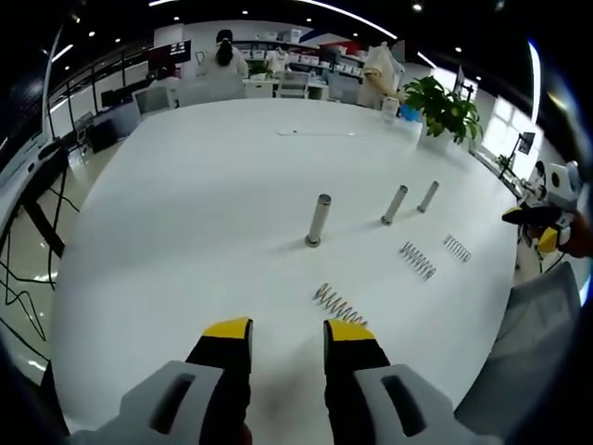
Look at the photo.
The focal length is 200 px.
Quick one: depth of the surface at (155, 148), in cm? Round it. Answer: 36
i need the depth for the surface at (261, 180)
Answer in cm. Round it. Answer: 28
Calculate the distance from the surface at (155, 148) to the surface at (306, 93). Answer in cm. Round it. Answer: 289
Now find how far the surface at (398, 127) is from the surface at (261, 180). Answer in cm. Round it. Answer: 94
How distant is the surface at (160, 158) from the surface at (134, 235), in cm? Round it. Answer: 22
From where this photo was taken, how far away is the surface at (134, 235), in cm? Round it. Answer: 18
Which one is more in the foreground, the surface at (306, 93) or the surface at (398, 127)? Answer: surface at (398, 127)
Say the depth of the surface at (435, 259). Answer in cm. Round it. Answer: 21
